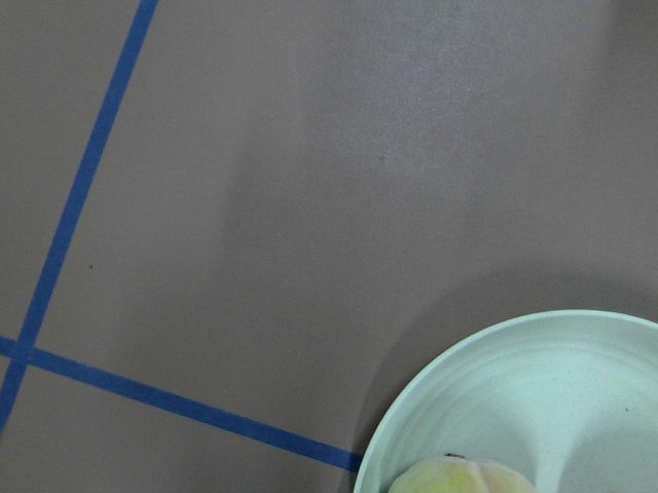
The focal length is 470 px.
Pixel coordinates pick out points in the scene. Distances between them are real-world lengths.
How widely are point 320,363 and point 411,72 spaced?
172mm

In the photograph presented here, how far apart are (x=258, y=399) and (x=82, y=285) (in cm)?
11.7

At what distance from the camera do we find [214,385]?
26.1 centimetres

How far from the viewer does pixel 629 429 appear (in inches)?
9.85

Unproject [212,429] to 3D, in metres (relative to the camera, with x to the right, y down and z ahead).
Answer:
(-0.064, 0.101, 0.259)

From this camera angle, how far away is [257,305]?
264mm

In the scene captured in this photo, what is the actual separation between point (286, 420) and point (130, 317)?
0.340 ft

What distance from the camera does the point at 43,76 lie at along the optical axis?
0.273 m

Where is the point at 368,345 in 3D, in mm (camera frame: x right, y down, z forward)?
(22, 56, 262)

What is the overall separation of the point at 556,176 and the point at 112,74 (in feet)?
0.852

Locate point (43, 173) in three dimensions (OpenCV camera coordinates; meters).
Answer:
(-0.162, -0.041, 0.269)

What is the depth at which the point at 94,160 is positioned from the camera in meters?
0.270

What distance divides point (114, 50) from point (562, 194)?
26.9cm

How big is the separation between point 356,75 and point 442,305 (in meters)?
0.139

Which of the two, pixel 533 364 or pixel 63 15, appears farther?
pixel 63 15

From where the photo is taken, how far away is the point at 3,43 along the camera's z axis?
0.274m

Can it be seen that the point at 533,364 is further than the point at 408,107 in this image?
No

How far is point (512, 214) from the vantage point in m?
0.266

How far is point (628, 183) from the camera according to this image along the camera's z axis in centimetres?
26.6

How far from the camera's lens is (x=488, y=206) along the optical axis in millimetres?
266
